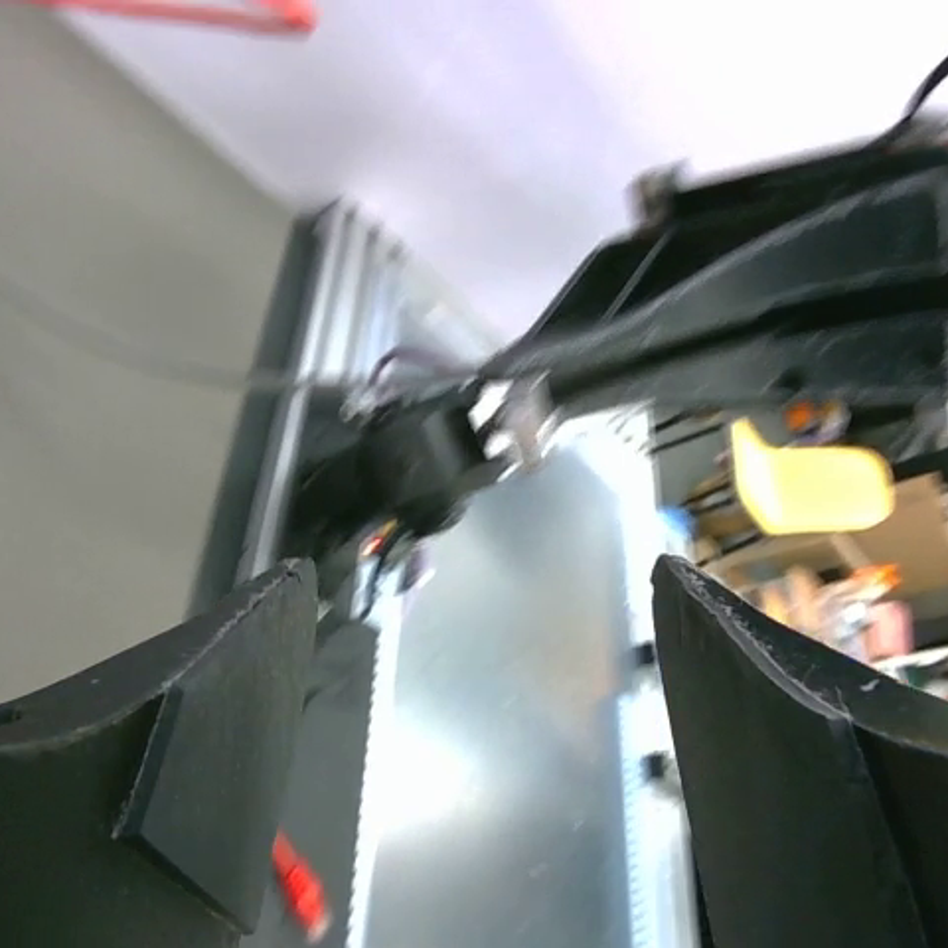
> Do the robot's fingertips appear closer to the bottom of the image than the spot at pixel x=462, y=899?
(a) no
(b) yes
(a)
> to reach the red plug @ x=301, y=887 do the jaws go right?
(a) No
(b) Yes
(a)
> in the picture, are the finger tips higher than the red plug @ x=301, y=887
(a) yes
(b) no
(a)
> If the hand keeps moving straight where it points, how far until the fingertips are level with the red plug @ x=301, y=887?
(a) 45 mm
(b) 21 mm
(b)
